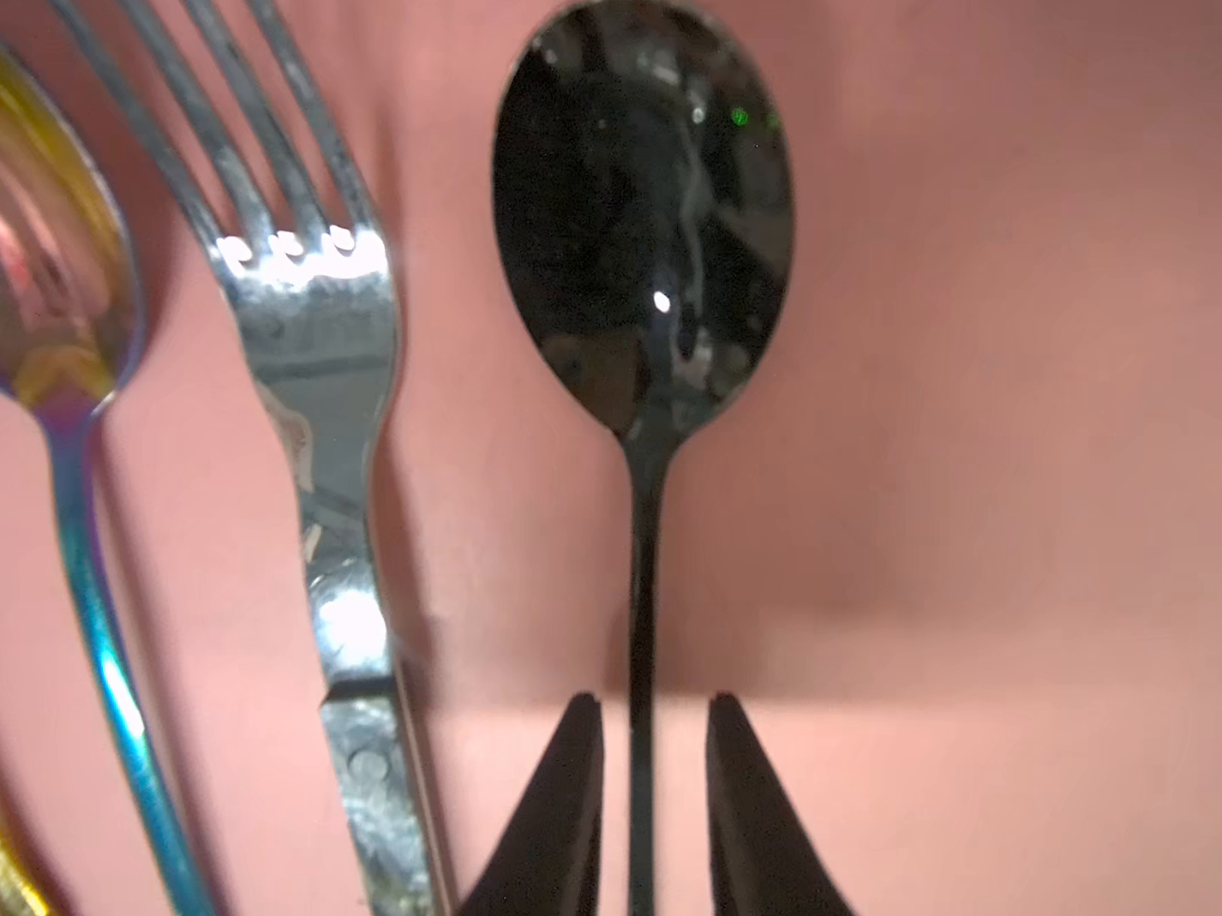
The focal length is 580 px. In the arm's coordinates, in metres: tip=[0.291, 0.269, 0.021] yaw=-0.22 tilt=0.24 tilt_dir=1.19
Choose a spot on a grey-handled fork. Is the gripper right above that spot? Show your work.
Grey-handled fork: pixel (321, 335)
Going straight down, the gripper lands at: (653, 685)
Error right in the image ≈ -0.050 m
Error up in the image ≈ 0.059 m
Image right, in the arm's axes = (cos(yaw), sin(yaw)) = (cos(-0.22), sin(-0.22)) = (0.976, -0.218)
Image up, in the arm's axes = (-sin(yaw), cos(yaw)) = (0.218, 0.976)
Move = error right * image right + error up * image up = -0.050 * (0.976, -0.218) + 0.059 * (0.218, 0.976) = (-0.036, 0.068) m
Target = tip + move = (0.291, 0.269) + (-0.036, 0.068) = (0.255, 0.337) m
Distance to move = sqrt((-0.036)^2 + 0.068^2) = 0.077 m
Lined up (within 0.02 m)? 0.077 >= 0.02, so no
